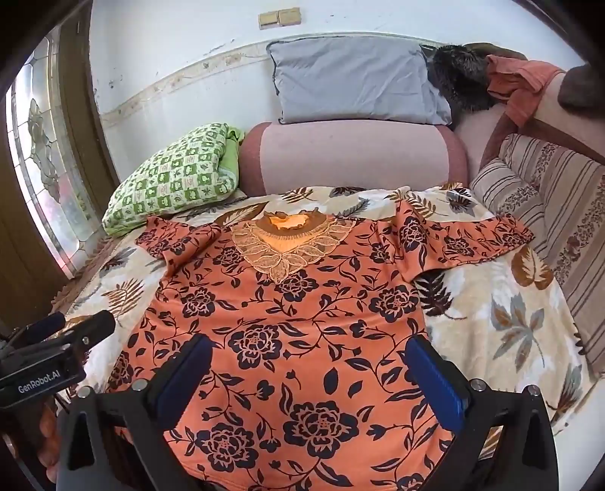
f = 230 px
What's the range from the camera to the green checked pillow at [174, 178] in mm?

roughly 593 mm

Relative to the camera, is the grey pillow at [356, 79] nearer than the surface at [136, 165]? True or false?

true

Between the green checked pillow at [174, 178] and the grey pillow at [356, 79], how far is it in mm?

roughly 694 mm

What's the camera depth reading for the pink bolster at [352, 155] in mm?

roughly 662 mm

